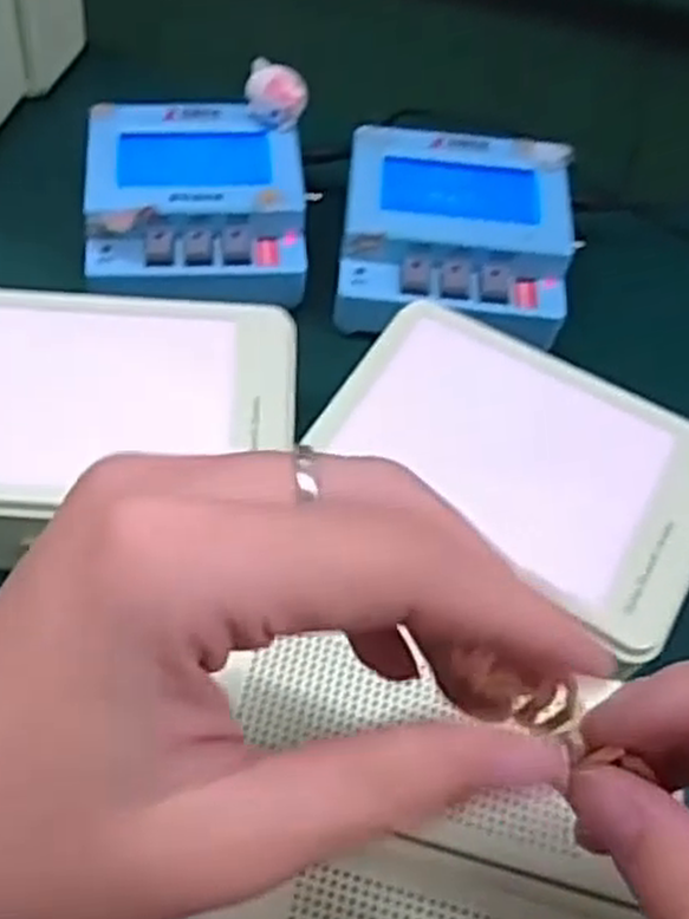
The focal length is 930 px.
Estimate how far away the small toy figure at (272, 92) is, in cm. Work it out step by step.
Edges: (245, 82), (307, 104)
Actual size ~ 3.1 cm
Size in pixels = sqrt((307 - 245)**2 + (104 - 82)**2) = 66 px
Depth = focal length * actual size / size in pixels = 930 * 3.1 / 66 = 43.7 cm
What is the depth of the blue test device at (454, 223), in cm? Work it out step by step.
Edges: (341, 237), (575, 235)
Actual size ~ 11.0 cm
Size in pixels = sqrt((575 - 341)**2 + (237 - 235)**2) = 234 px
Depth = focal length * actual size / size in pixels = 930 * 11.0 / 234 = 43.7 cm
